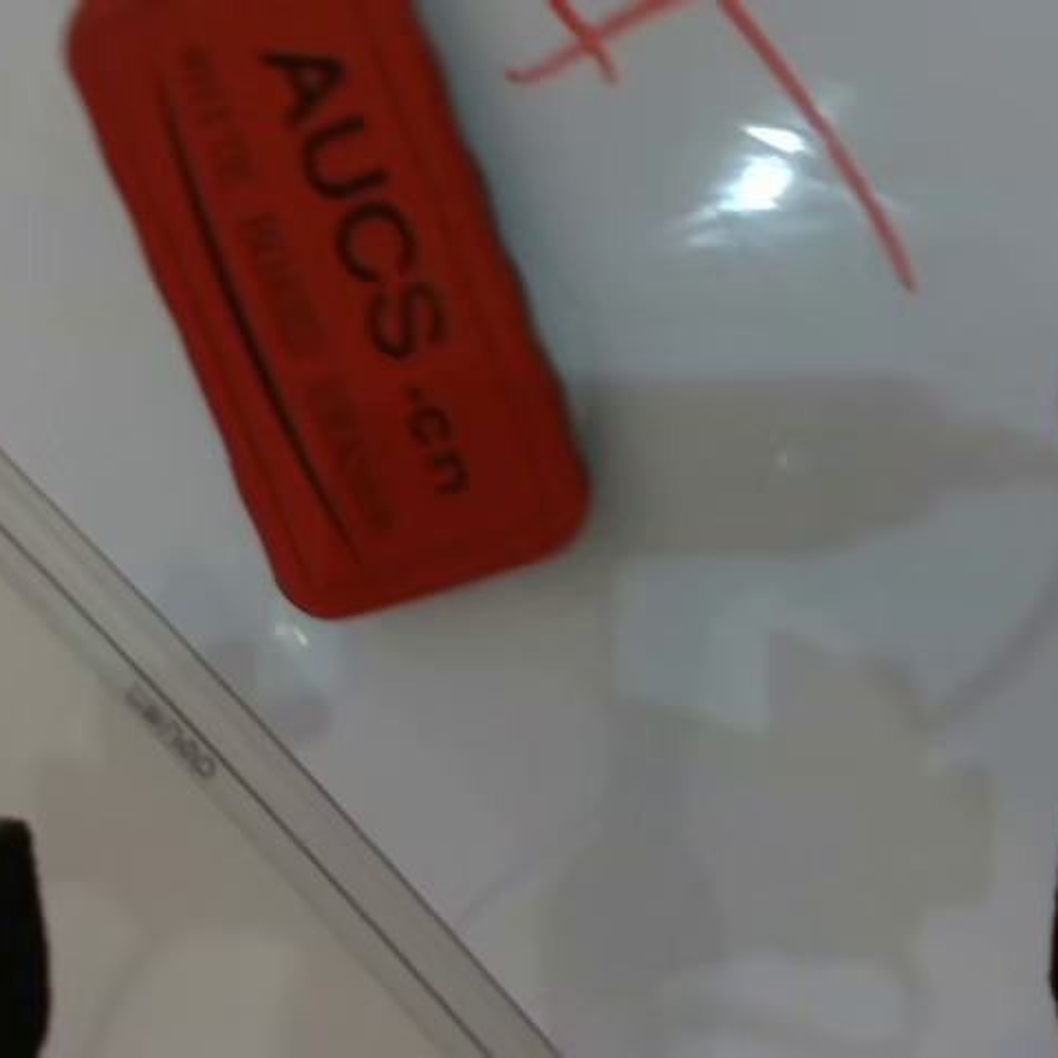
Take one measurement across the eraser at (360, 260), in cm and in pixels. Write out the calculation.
Actual span ≈ 5.7 cm
Edges: (180, 329), (491, 211)
Apparent span = √((491 - 180)² + (329 - 211)²) = 333 px
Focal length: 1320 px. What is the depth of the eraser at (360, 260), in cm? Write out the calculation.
Distance from the camera = focal length × actual span / apparent span = 1320 × 5.7 / 333 = 22.6 cm
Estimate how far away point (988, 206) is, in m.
0.230
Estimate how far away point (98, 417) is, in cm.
25.3
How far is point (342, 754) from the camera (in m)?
0.259
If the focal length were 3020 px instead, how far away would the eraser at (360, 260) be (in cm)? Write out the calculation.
Distance from the camera = focal length × actual span / apparent span = 3020 × 5.7 / 333 = 51.7 cm
